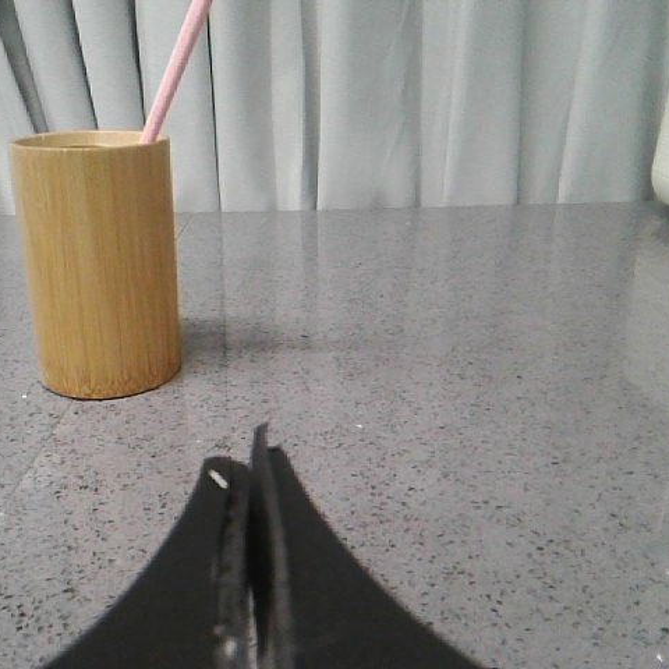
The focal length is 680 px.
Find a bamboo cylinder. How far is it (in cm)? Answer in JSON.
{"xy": [99, 262], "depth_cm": 33.7}
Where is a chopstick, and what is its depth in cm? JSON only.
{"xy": [174, 67], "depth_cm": 32.1}
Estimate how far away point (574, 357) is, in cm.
39.0
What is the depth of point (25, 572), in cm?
24.6
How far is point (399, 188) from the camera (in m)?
0.748
